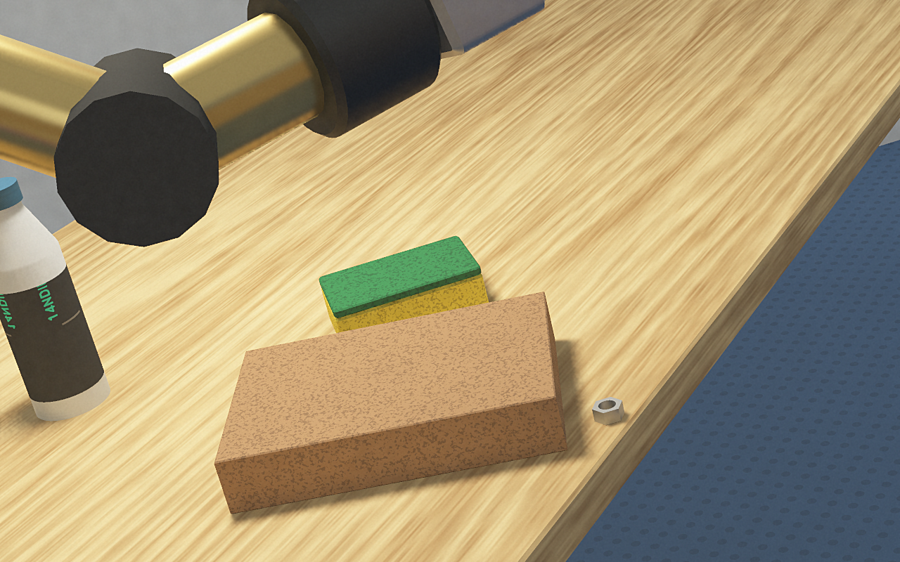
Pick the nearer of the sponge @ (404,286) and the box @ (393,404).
box
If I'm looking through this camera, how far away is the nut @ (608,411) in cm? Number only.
91.8
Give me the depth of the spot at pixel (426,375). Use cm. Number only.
95.0
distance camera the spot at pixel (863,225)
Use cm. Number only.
328.1
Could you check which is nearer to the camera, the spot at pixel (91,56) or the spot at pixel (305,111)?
spot at pixel (305,111)
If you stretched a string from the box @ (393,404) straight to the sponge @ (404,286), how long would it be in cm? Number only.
17.1
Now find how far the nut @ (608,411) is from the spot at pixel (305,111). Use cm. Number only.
36.0
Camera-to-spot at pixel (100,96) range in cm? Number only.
56.9
